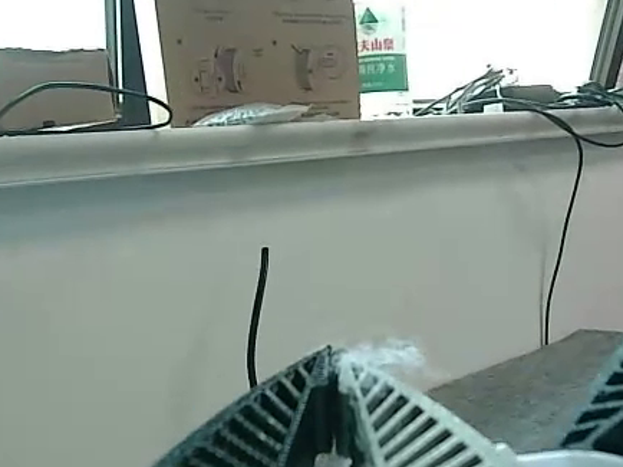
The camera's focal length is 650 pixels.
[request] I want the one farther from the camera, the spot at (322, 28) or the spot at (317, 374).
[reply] the spot at (322, 28)
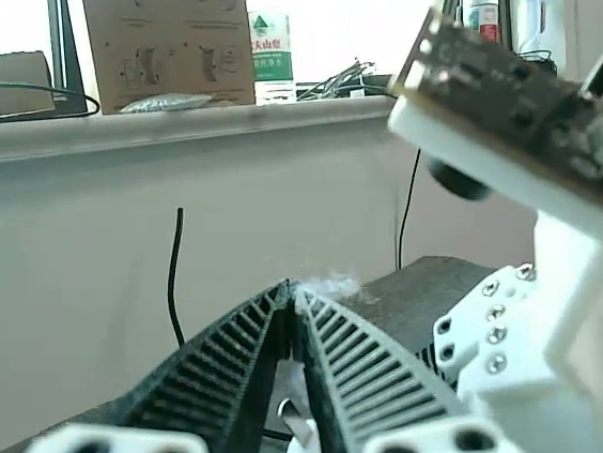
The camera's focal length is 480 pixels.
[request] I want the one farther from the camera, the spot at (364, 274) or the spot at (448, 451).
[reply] the spot at (364, 274)
